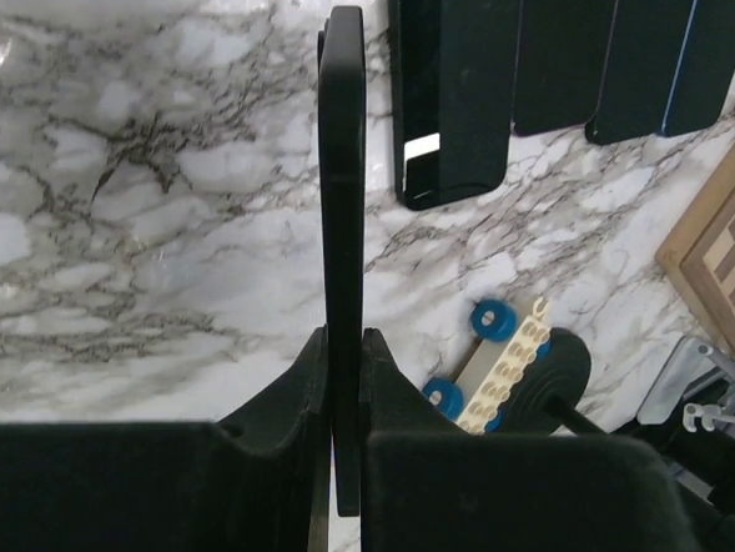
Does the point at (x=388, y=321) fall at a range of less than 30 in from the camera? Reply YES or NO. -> YES
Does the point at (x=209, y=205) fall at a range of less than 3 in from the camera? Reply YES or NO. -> NO
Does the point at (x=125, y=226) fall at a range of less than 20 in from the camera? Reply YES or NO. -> YES
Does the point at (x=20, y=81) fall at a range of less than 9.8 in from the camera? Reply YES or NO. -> YES
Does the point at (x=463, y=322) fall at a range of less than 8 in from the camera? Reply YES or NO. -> NO
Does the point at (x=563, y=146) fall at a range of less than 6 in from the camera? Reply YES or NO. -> NO
